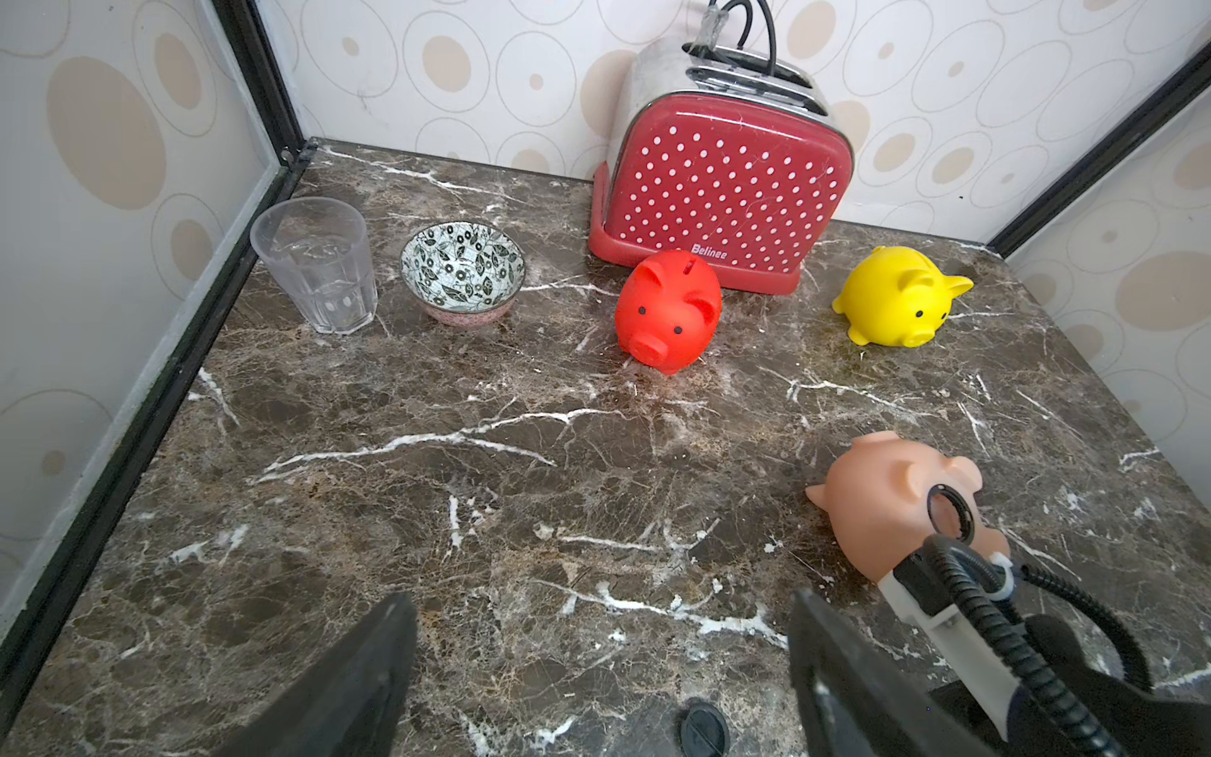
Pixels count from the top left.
Q: A person facing the same way as the camera: which side of the peach-pink piggy bank at (872,495) is the red piggy bank at (670,301) on for them, left or right?
(1) right (2) left
A: 2
Q: With x increasing rightward in the image, would sorting the list [the yellow piggy bank at (897,293), the red piggy bank at (670,301)] by ascending x leave it unchanged?
(1) yes (2) no
A: 2
